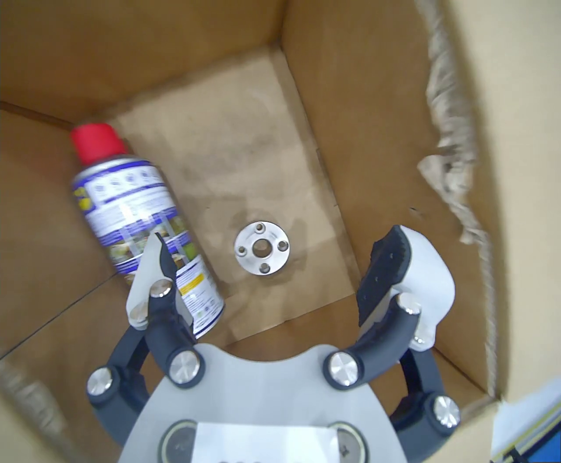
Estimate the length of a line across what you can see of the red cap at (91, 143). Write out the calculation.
Real size: about 3.3 cm
Edge pixels: (75, 148), (118, 135)
Apparent size = sqrt((118 - 75)^2 + (148 - 135)^2) = 45 px
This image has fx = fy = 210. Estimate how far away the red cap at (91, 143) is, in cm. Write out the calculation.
Depth = focal length * real size / apparent size = 210 * 3.3 / 45 = 15.4 cm
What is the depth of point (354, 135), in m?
0.15
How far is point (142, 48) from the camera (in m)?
0.14
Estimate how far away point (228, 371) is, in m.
0.06
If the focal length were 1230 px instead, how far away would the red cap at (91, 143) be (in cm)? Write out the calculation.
Depth = focal length * real size / apparent size = 1230 * 3.3 / 45 = 90.2 cm
